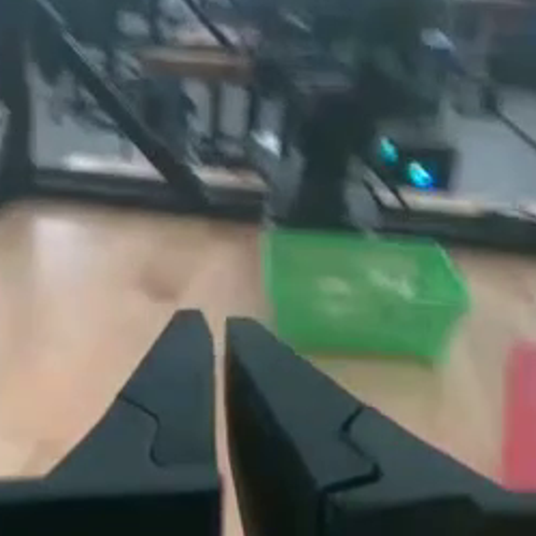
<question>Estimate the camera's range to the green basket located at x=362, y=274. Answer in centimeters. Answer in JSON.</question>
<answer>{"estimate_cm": 60.6}</answer>
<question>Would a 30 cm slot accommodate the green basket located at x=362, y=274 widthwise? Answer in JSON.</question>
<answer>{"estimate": true}</answer>
